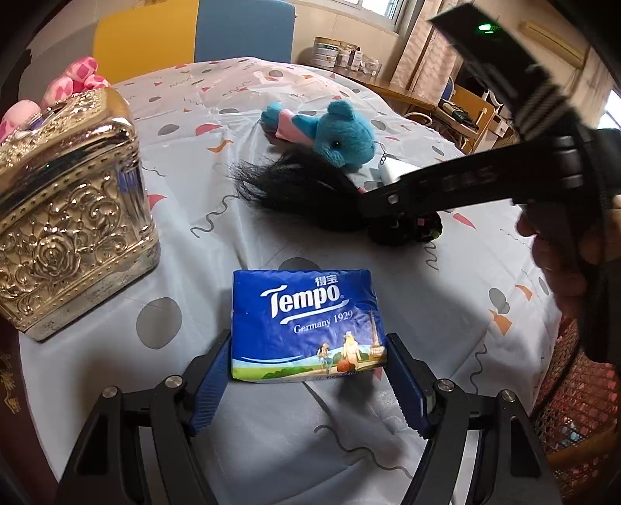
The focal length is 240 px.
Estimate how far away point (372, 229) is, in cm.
18.5
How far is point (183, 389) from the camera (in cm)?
6.6
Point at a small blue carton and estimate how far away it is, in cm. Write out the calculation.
Position in the image: (300, 325)
Edges: (308, 270), (308, 379)
Size in the image = 379 - 270 = 109 px
True size ≈ 5.2 cm
Distance from the camera = focal length · true size / size in the image = 240 · 5.2 / 109 = 11.4 cm
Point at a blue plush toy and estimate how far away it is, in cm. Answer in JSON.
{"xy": [341, 135], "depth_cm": 20.5}
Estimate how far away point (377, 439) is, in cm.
9.8
